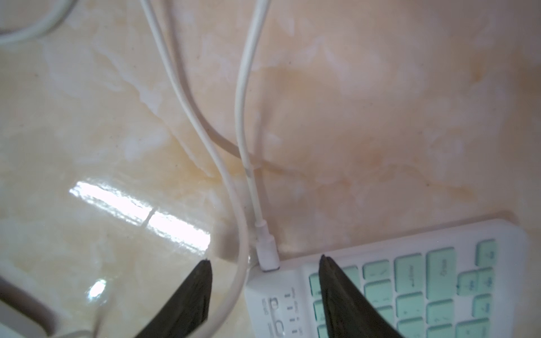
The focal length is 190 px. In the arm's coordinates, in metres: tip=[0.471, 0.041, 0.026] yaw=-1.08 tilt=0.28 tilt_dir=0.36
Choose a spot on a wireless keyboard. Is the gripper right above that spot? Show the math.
Wireless keyboard: at (440, 280)
Going straight down, the gripper lands at: (264, 257)
Error right in the picture ≈ 0.095 m
Error up in the picture ≈ -0.010 m
Picture right, in the arm's axes = (cos(yaw), sin(yaw)) = (cos(-1.08), sin(-1.08)) = (0.471, -0.882)
Picture up, in the arm's axes = (-sin(yaw), cos(yaw)) = (0.882, 0.471)
Move = error right * picture right + error up * picture up = 0.095 * (0.471, -0.882) + (-0.010) * (0.882, 0.471) = (0.036, -0.089) m
Goal = tip + move = (0.471, 0.041) + (0.036, -0.089) = (0.507, -0.048) m
Length of the move = sqrt(0.036^2 + (-0.089)^2) = 0.096 m
Lined up (within 0.02 m)? 0.096 >= 0.02, so no
